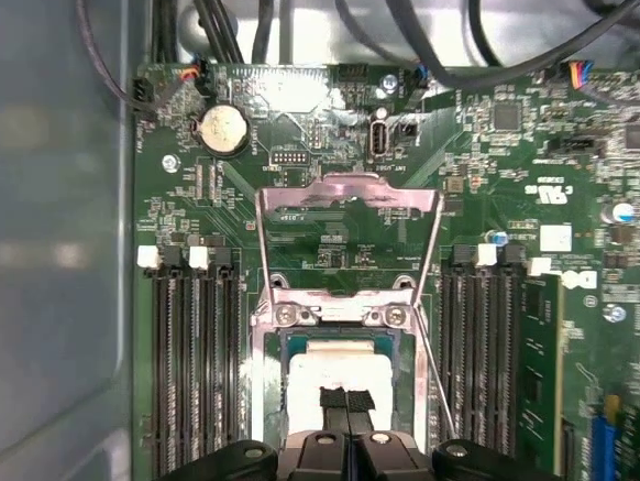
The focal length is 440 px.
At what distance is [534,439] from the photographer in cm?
17.1

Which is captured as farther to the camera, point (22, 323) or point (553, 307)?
point (553, 307)

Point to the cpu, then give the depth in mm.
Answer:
(309,382), 180 mm

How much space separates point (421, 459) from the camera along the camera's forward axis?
0.103 metres

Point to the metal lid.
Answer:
(350,189)

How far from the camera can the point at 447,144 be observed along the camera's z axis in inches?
7.51

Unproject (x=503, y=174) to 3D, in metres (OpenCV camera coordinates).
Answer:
(0.081, -0.029, 0.190)

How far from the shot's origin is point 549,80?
19.0cm

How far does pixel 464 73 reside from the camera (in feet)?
0.612

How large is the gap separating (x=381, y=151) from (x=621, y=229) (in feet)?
0.365

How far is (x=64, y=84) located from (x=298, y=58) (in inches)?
4.04

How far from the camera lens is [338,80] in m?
0.191

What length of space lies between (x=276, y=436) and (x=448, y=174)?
0.137m

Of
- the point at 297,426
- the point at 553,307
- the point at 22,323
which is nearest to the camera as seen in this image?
the point at 22,323

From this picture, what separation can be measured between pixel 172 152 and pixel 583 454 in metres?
0.226

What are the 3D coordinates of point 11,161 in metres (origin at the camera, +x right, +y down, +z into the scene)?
(-0.085, -0.022, 0.118)

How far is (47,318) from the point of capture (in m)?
0.136

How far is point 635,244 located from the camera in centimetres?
19.0

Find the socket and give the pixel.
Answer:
[265,323]

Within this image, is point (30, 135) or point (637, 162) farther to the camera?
point (637, 162)
